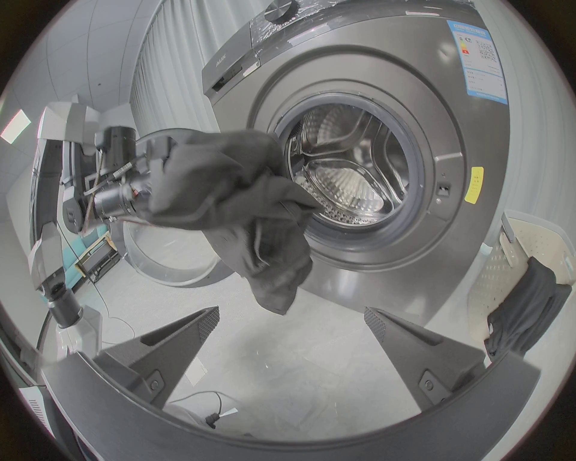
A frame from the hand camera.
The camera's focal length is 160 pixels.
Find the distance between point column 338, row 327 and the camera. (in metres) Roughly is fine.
0.47 m
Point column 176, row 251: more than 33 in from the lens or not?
no
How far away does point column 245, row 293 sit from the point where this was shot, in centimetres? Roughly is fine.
70 cm
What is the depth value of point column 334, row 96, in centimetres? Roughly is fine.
19 cm
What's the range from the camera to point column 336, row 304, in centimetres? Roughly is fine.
54 cm
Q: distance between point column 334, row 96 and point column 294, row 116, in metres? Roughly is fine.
0.08 m
